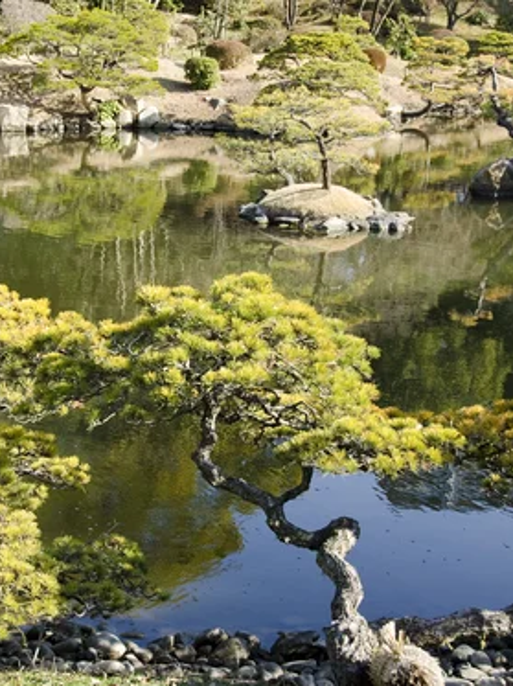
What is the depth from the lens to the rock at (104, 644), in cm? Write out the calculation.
Opposite edges: (87, 645), (126, 645)
Actual size across the line of sight ≈ 29.1 cm
Size in the image = 126 − 87 = 39 px
Focal length ≈ 930 px
Depth = focal length × actual size / size in the image = 930 × 29.1 / 39 = 693.9 cm
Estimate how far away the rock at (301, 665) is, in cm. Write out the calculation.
Opposite edges: (282, 666), (317, 665)
Actual size across the line of sight ≈ 25.8 cm
Size in the image = √((317 − 282)² + (666 − 665)²) = 35 px
Depth = focal length × actual size / size in the image = 930 × 25.8 / 35 = 685.5 cm
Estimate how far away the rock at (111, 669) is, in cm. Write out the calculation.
Opposite edges: (93, 667), (127, 668)
Actual size across the line of sight ≈ 23.8 cm
Size in the image = √((127 − 93)² + (668 − 667)²) = 34 px
Depth = focal length × actual size / size in the image = 930 × 23.8 / 34 = 651.0 cm
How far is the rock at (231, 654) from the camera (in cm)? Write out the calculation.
Opposite edges: (209, 655), (249, 655)
Actual size across the line of sight ≈ 30.1 cm
Size in the image = 249 − 209 = 40 px
Depth = focal length × actual size / size in the image = 930 × 30.1 / 40 = 699.8 cm
